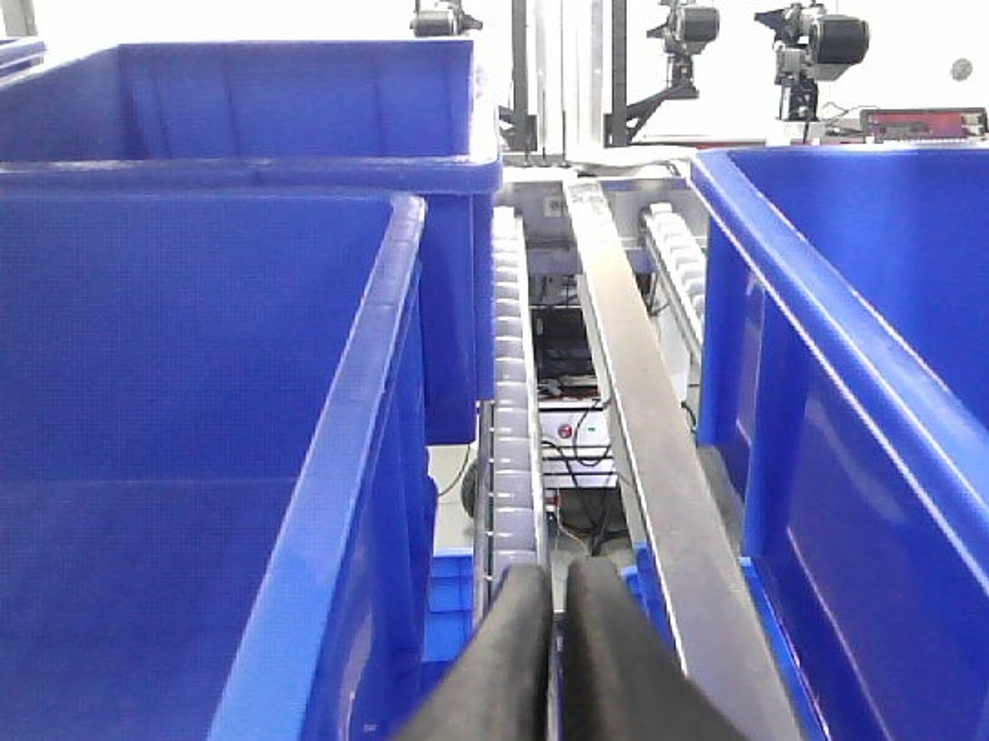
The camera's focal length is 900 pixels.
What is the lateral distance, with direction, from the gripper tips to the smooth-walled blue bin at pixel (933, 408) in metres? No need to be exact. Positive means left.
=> -0.09
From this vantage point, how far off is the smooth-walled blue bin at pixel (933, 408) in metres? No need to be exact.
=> 0.22
